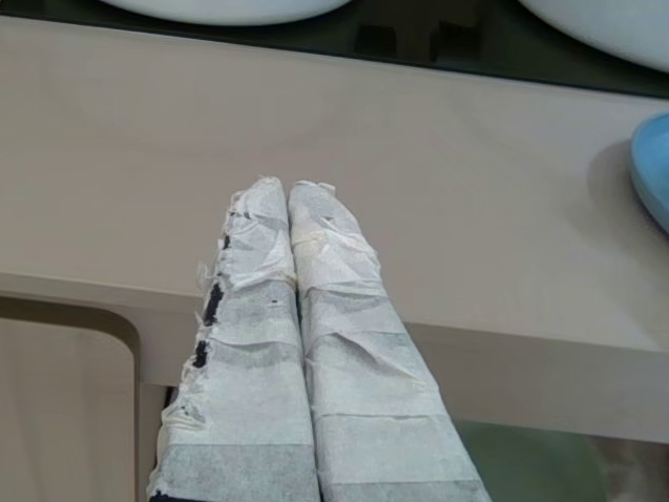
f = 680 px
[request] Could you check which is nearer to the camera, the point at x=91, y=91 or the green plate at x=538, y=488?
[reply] point at x=91, y=91
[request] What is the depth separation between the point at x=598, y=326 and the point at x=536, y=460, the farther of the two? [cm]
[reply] 41.4
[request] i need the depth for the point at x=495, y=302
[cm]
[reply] 35.9
